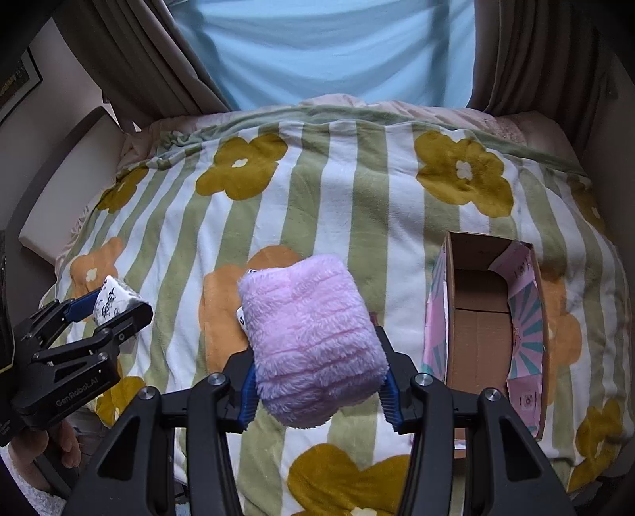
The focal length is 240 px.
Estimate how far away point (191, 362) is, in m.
0.376
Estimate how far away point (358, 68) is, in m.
0.671
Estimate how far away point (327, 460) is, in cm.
26.1
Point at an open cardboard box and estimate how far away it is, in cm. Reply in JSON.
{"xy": [482, 317], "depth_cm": 33.4}
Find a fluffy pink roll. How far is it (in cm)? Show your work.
Location: (312, 345)
Edge pixels: (254, 357), (374, 326)
Apparent size = √((374 - 254)² + (357 - 326)²) = 124 px
Actual size ≈ 4.7 cm
Depth = focal length × actual size / apparent size = 240 × 4.7 / 124 = 9.1 cm
